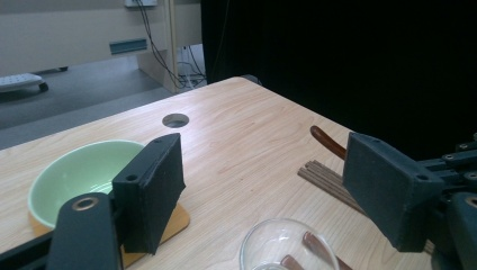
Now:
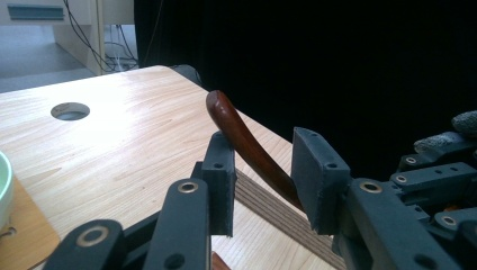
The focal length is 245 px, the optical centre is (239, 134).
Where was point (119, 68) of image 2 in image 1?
[189, 83]
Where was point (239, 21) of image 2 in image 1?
[298, 26]
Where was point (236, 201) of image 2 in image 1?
[323, 191]
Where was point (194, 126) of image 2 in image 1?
[274, 127]
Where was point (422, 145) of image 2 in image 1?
moved
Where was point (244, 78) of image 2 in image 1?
[307, 81]
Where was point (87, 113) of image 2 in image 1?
[186, 121]
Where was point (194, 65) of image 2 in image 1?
[255, 74]
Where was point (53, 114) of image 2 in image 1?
[163, 123]
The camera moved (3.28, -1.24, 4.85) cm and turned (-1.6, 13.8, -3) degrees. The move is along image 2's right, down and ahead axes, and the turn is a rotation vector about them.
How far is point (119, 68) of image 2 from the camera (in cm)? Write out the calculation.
Match in image 1: (189, 83)
Lens distortion: small
Corrected for the turn = (189, 83) rotated by (1.6, -13.8, 3) degrees = (126, 67)
Disparity in x = 126 − 119 = 7 px, too small to triangulate
Depth by eye ≈ 166.7 cm
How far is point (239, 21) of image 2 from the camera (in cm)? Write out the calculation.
Match in image 1: (298, 26)
Lens distortion: small
Corrected for the turn = (298, 26) rotated by (1.6, -13.8, 3) degrees = (244, 23)
Disparity in x = 244 − 239 = 5 px, too small to triangulate
Depth by eye ≈ 125.9 cm
